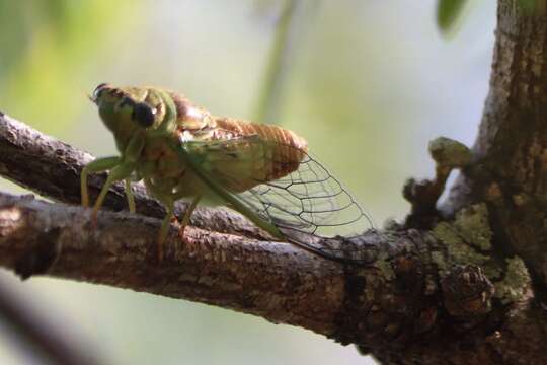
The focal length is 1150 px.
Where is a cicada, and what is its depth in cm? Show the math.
Location: (221, 168)
Edge pixels: (91, 99), (371, 225)
Size in pixels = √((371 − 91)² + (225 − 99)²) = 307 px
Physical size ≈ 3.7 cm
Distance from the camera = focal length × physical size / size in pixels = 1150 × 3.7 / 307 = 13.9 cm
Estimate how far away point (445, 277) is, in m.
0.13
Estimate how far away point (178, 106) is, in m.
0.14
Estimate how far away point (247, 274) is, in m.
0.12
